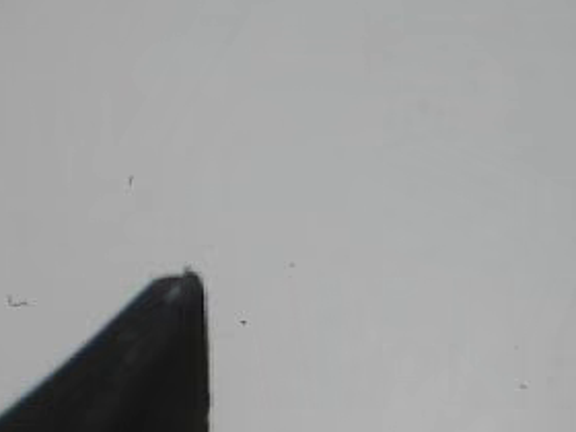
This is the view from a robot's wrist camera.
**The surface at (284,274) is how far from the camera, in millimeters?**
396

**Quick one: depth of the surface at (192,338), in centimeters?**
11.4

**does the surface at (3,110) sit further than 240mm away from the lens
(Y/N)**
Y.

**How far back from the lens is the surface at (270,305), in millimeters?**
390

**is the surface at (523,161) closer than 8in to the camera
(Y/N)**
N.

